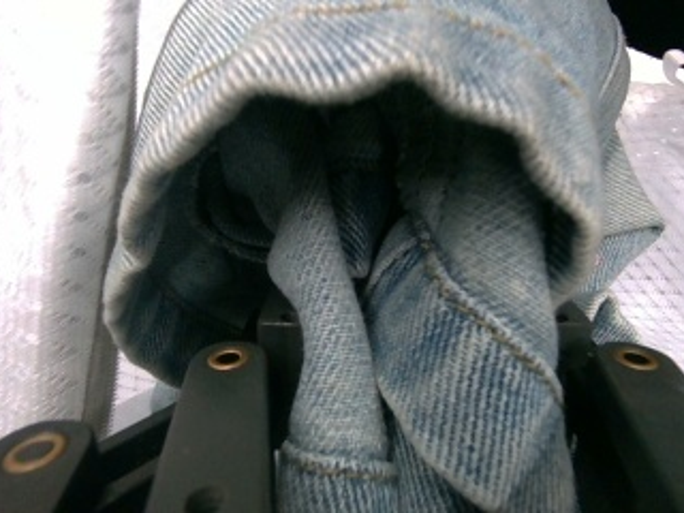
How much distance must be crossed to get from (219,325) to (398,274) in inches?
1.87

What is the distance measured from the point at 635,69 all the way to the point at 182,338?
0.341m

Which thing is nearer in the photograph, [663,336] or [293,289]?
[293,289]

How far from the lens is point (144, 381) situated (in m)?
0.188

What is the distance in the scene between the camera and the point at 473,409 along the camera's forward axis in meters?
0.060

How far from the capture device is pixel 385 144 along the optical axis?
0.081 meters

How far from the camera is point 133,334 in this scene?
0.295ft

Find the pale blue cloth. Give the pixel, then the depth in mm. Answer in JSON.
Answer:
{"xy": [415, 266], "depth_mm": 71}

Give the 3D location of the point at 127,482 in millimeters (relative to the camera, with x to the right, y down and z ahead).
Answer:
(-29, 31, 63)

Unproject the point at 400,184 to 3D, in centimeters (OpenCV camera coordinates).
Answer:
(1.0, -1.2, 7.7)

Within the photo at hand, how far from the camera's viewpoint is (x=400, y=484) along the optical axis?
63 mm

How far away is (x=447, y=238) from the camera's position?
68 mm

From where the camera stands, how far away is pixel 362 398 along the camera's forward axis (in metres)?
0.067

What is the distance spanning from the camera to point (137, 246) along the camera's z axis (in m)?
0.075

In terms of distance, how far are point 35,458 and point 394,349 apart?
4.8 cm

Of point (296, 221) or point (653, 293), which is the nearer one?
point (296, 221)

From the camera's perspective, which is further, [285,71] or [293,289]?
[293,289]
